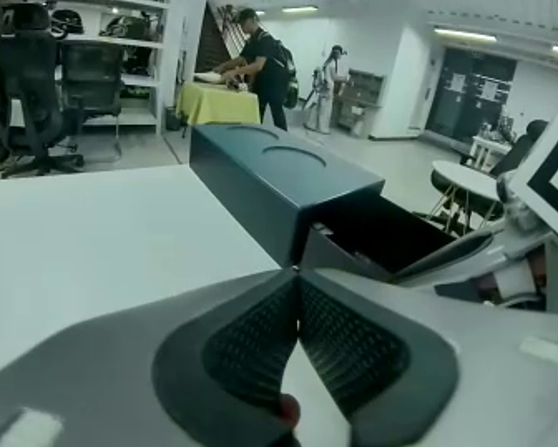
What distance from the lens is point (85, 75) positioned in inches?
57.21

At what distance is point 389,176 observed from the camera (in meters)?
2.942

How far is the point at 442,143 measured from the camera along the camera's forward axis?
529.9cm

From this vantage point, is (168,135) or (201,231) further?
(168,135)

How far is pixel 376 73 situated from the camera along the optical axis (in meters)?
3.913

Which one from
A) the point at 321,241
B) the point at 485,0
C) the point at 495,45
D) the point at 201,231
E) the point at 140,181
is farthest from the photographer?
the point at 495,45

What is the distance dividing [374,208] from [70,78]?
90.71 inches

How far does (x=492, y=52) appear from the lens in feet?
11.659

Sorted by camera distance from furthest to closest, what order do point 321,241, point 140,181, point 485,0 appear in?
point 485,0
point 140,181
point 321,241

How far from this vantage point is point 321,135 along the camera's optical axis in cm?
395.8

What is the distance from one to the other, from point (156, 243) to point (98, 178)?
0.154 meters

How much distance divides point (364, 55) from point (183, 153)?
156.78 inches

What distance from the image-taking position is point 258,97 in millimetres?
2473

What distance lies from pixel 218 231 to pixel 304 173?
0.110 meters

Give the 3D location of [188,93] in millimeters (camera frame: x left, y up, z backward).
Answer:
(973, 1295, -2282)

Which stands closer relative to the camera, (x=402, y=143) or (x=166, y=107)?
(x=166, y=107)

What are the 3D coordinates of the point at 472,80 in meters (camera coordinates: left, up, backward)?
(-4.636, 3.102, -4.243)

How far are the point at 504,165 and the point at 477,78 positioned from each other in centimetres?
473.0

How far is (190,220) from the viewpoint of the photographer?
27.3 cm

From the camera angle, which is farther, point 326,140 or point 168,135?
point 326,140

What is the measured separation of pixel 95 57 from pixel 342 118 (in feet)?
14.268

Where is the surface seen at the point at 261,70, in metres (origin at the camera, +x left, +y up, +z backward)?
(0.208, 1.584, -2.283)

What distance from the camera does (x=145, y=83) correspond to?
2.269m
